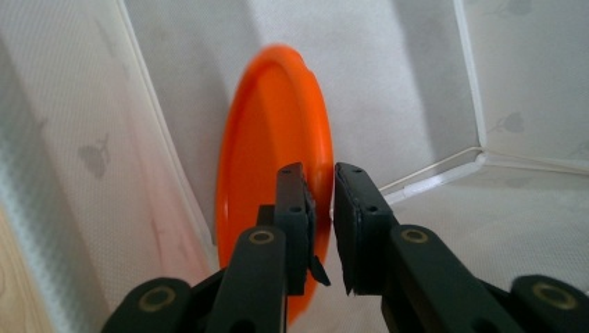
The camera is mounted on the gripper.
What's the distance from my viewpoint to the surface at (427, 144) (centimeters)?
27.3cm

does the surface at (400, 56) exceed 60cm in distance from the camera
no

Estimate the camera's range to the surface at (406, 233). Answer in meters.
0.073m

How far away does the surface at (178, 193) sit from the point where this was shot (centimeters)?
22.9cm

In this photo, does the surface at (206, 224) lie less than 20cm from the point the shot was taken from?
no

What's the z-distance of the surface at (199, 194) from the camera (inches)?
9.3in

